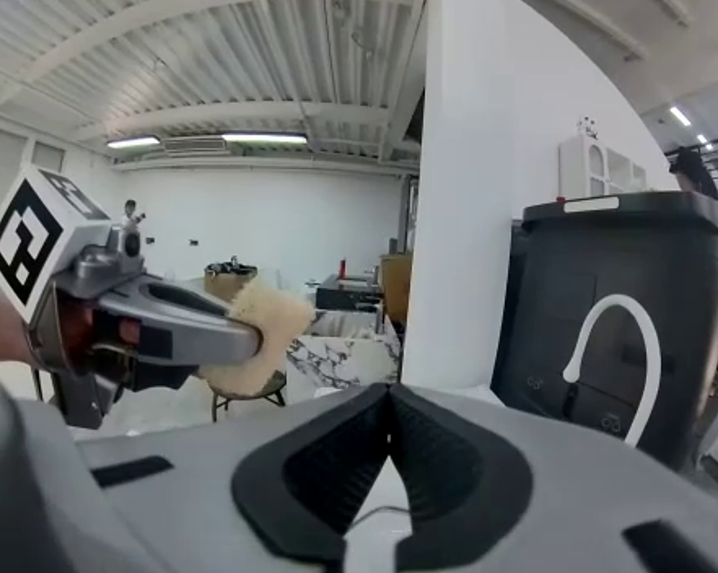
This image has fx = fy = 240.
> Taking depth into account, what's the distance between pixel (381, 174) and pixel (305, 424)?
449.5 cm
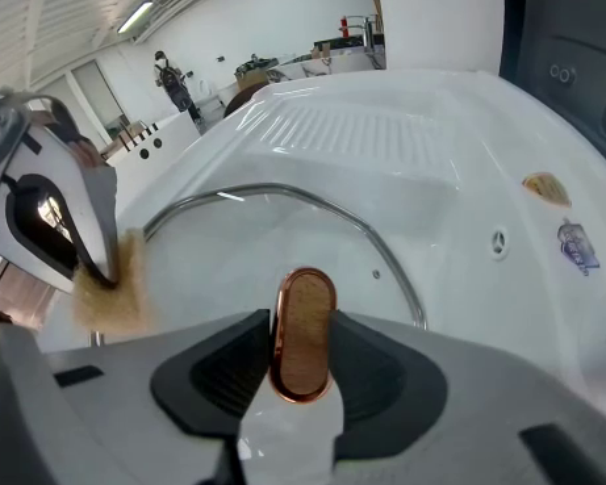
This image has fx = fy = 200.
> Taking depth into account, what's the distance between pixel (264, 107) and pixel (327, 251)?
29.3 cm
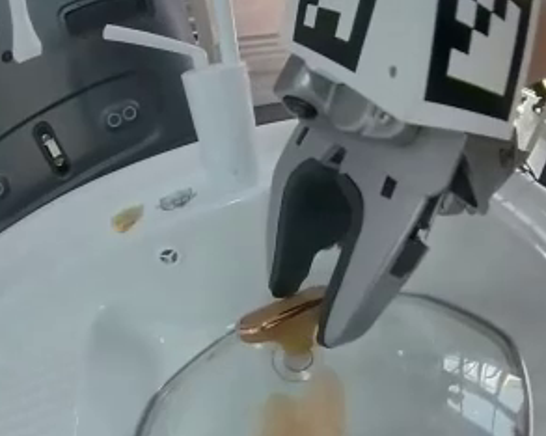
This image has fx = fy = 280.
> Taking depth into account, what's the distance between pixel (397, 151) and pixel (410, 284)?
22.2 cm
